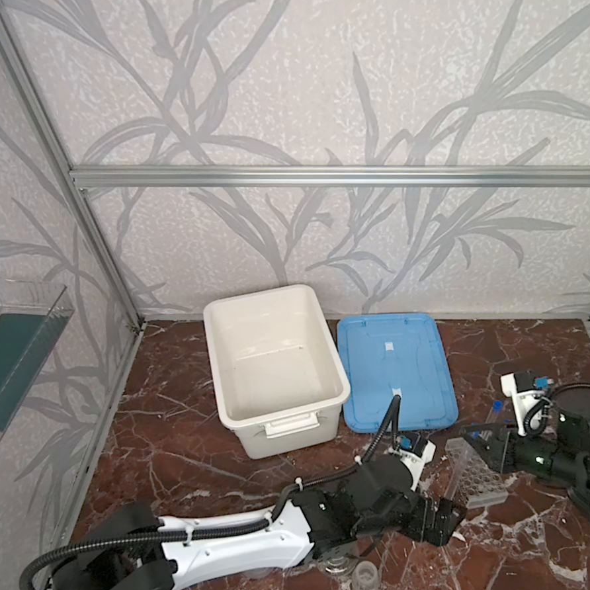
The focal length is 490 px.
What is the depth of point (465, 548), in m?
0.87
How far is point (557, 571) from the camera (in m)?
0.85
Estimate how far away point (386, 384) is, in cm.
109.4
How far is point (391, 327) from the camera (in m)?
1.22
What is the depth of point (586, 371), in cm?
114.1
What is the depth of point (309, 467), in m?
0.97
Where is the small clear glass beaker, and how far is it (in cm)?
(366, 586), 82.4 cm
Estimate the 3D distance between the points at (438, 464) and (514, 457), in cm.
30.5
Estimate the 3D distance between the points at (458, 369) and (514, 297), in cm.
28.1
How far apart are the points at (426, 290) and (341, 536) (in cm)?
77.1
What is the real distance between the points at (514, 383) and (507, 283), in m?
0.58
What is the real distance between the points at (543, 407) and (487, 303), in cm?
62.4
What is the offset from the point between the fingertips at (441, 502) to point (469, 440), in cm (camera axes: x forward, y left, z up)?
-2.8, -3.7, 10.4
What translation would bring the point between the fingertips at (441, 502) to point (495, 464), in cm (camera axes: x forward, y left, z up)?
-10.5, -5.4, 8.3
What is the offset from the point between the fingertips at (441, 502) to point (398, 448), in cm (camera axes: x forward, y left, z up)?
-7.9, 7.8, 10.0
